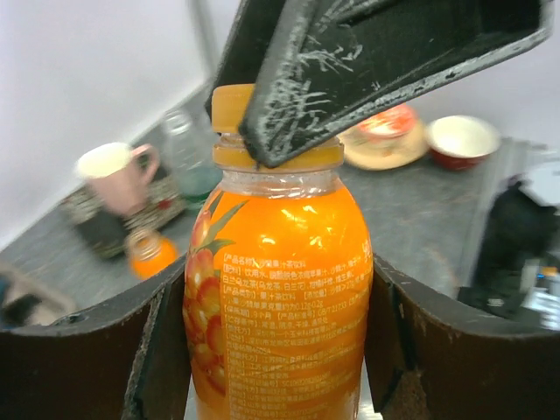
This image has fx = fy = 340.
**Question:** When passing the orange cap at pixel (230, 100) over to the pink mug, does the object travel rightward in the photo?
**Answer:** no

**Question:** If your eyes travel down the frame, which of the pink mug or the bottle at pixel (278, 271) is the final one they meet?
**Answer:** the bottle

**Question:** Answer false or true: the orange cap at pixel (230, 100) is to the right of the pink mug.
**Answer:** true

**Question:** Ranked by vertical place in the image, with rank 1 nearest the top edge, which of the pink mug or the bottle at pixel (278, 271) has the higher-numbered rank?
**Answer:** the bottle

